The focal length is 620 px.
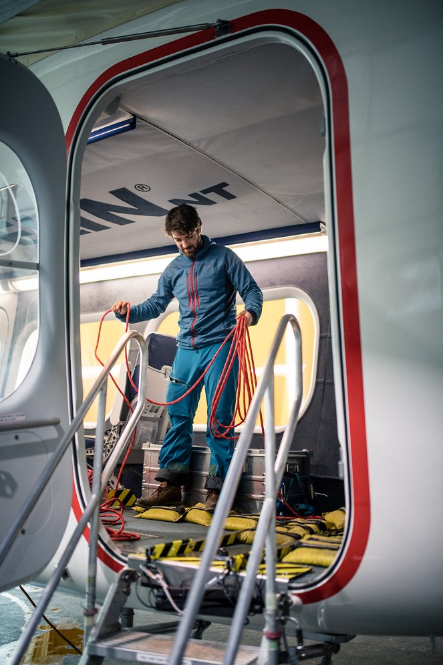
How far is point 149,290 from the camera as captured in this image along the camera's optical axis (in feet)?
23.2

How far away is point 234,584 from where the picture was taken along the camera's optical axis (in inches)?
96.6

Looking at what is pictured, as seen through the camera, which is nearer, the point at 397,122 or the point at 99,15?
the point at 397,122

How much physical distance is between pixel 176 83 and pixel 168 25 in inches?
23.3

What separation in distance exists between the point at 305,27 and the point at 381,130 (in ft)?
1.93

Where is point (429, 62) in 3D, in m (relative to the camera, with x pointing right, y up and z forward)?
(0.79, 1.03, 2.35)

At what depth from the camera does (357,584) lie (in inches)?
91.5

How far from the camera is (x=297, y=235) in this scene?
5988 millimetres

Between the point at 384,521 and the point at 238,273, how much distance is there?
2.16 m

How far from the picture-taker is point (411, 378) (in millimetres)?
2299

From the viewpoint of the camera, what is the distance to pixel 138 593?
2.66 metres

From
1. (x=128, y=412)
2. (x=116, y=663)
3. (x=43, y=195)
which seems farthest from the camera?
(x=128, y=412)

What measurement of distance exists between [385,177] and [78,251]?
1.57 metres

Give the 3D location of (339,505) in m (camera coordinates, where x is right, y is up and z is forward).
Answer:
(0.99, -1.46, 5.21)

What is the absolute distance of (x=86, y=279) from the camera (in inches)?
304

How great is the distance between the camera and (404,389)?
2.30 meters

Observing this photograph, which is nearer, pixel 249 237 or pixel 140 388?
pixel 140 388

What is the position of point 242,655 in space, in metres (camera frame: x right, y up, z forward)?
(0.07, -1.14, 2.19)

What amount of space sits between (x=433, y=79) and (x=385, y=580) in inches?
74.3

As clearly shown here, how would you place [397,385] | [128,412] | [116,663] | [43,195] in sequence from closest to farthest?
[397,385], [43,195], [116,663], [128,412]

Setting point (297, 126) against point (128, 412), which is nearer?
point (297, 126)

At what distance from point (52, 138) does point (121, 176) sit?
7.01 ft

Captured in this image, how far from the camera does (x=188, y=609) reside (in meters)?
1.83
